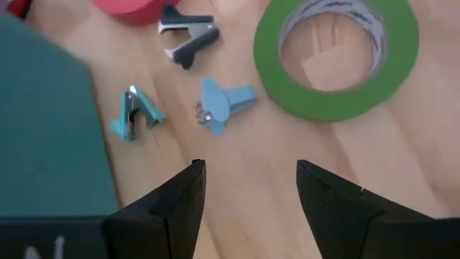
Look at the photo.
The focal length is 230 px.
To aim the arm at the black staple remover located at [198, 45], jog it two inches left and two inches up.
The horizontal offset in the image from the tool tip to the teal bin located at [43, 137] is six inches left.
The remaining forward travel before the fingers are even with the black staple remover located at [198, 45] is five inches.
